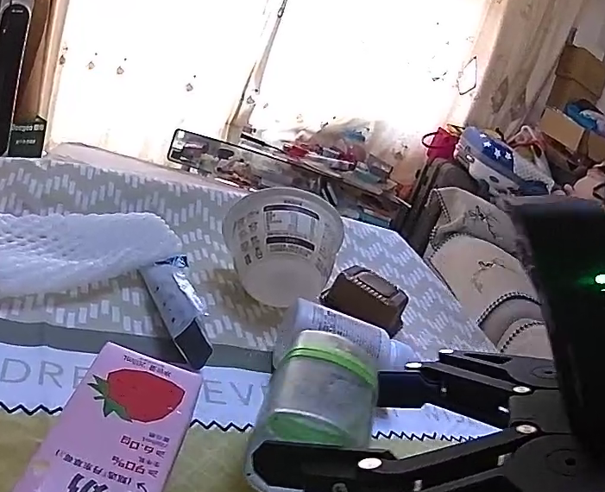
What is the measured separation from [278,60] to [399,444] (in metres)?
2.728

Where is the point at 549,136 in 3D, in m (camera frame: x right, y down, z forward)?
(1.426, -0.679, 2.766)

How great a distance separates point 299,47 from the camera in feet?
9.071

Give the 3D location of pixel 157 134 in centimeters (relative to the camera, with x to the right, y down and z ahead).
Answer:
(-75.8, -63.3, 281.5)

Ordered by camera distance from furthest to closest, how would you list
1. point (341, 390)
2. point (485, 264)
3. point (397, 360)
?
1. point (485, 264)
2. point (397, 360)
3. point (341, 390)

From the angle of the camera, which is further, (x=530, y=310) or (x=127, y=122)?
(x=127, y=122)

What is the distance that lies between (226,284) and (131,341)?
12.2 cm

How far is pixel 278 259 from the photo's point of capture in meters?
0.361

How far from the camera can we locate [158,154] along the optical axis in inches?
108.10

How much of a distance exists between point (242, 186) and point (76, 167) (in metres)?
2.199

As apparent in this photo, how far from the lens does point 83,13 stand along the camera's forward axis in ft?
8.325

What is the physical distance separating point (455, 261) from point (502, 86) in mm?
1410

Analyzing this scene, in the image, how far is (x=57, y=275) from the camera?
296 mm

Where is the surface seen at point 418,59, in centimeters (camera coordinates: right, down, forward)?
(69.9, -107.1, 286.1)

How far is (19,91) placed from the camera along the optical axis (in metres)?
2.304

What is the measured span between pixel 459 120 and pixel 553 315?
311.6cm

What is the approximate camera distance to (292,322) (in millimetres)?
312

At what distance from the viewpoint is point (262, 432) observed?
19.5cm

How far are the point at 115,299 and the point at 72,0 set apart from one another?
9.144ft

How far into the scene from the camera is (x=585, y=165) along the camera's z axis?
251.5cm

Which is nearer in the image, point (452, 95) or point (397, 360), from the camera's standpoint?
point (397, 360)

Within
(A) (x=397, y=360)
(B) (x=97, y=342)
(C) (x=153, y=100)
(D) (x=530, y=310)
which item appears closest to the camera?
(B) (x=97, y=342)
